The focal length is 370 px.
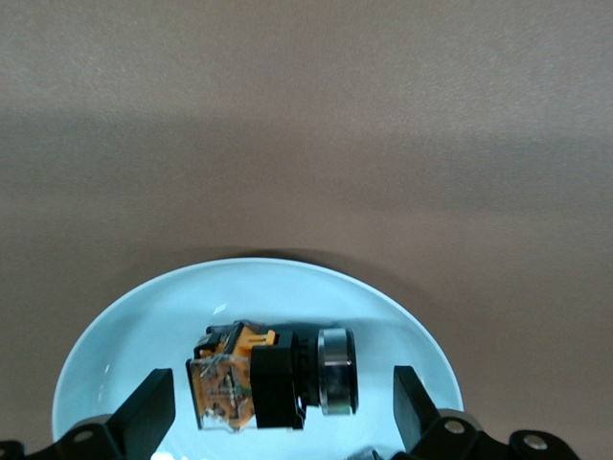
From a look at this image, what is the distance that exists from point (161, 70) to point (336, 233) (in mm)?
96

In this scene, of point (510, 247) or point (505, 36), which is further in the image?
point (510, 247)

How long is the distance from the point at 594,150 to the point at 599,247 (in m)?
0.044

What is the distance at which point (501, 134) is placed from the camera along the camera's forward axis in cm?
15.1

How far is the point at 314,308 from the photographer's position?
6.63 inches

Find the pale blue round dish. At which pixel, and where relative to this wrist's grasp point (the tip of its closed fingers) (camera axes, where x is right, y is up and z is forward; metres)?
(105, 354), offset (-0.084, 0.007, 0.005)

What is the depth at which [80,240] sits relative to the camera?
16.2cm

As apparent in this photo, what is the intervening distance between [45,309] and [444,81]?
201mm

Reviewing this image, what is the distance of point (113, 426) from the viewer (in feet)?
0.370

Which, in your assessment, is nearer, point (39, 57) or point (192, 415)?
point (39, 57)

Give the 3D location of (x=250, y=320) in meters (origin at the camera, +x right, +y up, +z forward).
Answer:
(-0.027, -0.040, 0.172)

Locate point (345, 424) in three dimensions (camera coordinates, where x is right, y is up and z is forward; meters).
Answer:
(0.018, -0.097, 0.189)

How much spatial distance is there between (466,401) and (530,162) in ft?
0.395

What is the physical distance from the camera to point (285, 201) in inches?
6.22

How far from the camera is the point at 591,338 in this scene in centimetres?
17.8

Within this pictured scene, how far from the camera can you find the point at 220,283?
0.166 meters

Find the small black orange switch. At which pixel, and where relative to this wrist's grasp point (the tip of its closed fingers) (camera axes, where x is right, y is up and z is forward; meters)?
(272, 377), offset (-0.004, 0.006, -0.019)

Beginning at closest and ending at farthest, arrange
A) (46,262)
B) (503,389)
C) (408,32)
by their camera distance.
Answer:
(408,32) → (46,262) → (503,389)

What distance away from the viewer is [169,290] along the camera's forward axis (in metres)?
0.162
